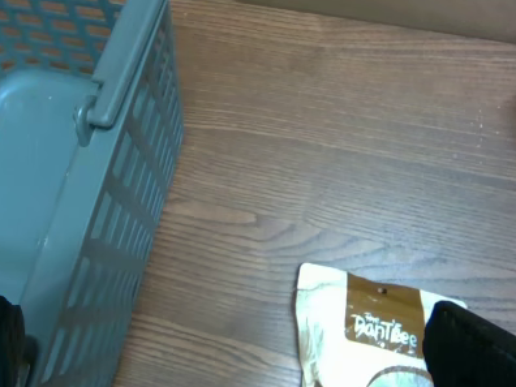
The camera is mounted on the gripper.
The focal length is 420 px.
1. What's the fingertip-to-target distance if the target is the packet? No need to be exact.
12 inches
